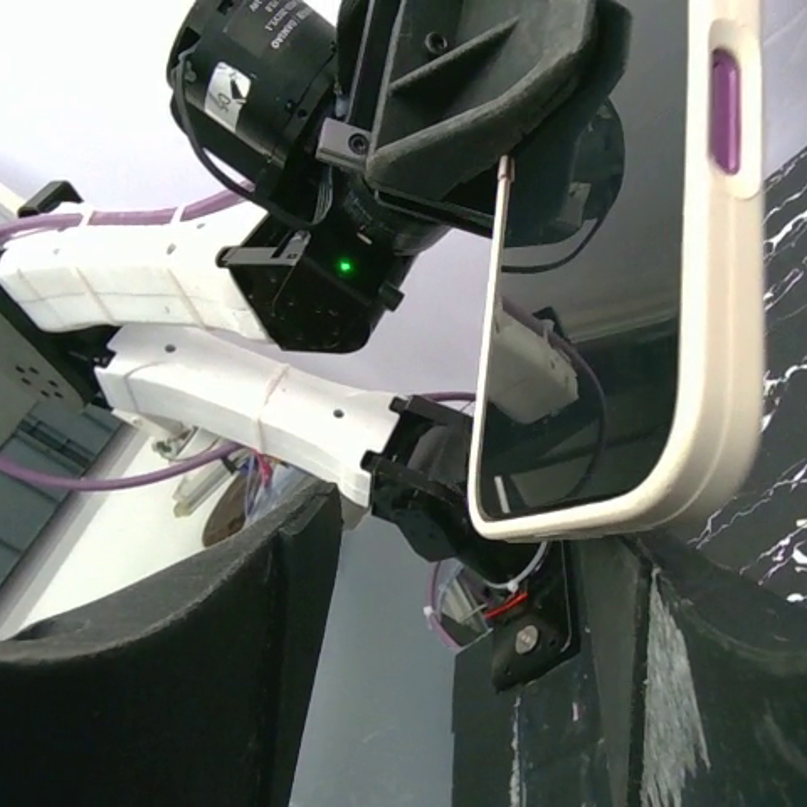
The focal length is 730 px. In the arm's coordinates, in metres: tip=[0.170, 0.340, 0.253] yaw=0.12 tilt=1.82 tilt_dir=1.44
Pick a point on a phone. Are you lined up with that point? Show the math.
Phone: pixel (606, 303)
Going straight down, the gripper lands: right of the picture
Error right in the picture: about 0.051 m (measured in the arm's xy plane; from this camera angle, the point appears left of the landing spot)
Error up in the picture: about -0.016 m
Picture right, in the arm's axes = (cos(yaw), sin(yaw)) = (cos(0.12), sin(0.12)) = (0.993, 0.120)
Picture up, in the arm's axes = (-sin(yaw), cos(yaw)) = (-0.120, 0.993)
Move = error right * picture right + error up * picture up = 0.051 * (0.993, 0.120) + (-0.016) * (-0.120, 0.993) = (0.053, -0.010) m
Goal = tip + move = (0.170, 0.340) + (0.053, -0.010) = (0.223, 0.330) m
Length of the move = sqrt(0.053^2 + (-0.010)^2) = 0.054 m
Lined up (within 0.02 m)? 0.054 >= 0.02, so no
